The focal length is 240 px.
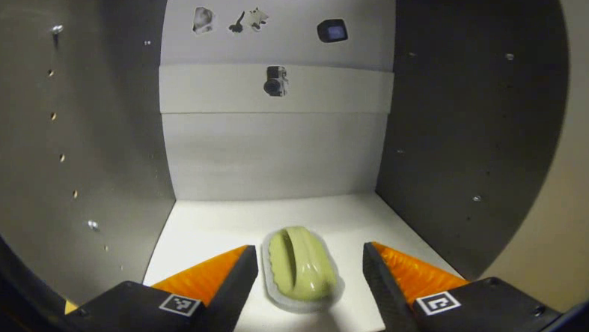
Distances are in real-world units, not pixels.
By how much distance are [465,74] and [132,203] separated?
1.298ft

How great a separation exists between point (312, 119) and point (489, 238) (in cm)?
29.5

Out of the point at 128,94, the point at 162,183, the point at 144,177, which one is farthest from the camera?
the point at 162,183

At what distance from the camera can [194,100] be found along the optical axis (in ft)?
1.007

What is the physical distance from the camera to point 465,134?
21.1 cm

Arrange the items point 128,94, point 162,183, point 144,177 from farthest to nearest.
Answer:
point 162,183 → point 144,177 → point 128,94

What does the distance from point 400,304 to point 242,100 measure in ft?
1.038

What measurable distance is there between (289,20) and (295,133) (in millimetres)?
190

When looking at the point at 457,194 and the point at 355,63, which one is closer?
the point at 457,194

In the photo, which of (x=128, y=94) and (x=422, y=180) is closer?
(x=128, y=94)

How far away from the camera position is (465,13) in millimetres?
160

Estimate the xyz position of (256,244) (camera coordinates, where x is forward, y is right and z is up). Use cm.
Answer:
(29.4, -5.0, -11.7)

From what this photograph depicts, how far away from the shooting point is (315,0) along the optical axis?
0.264 m

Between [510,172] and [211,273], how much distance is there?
0.814 ft

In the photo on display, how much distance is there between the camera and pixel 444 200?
25.3 cm

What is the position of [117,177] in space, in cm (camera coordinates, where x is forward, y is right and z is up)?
(18.7, -17.1, -2.1)

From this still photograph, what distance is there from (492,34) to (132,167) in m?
0.409

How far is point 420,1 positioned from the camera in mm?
224

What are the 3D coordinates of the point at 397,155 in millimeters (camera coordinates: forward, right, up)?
(355, 163, 15)

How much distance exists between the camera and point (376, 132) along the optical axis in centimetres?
37.5

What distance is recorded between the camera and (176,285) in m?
0.096

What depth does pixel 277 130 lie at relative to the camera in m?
0.346

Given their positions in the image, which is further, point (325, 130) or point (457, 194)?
point (325, 130)
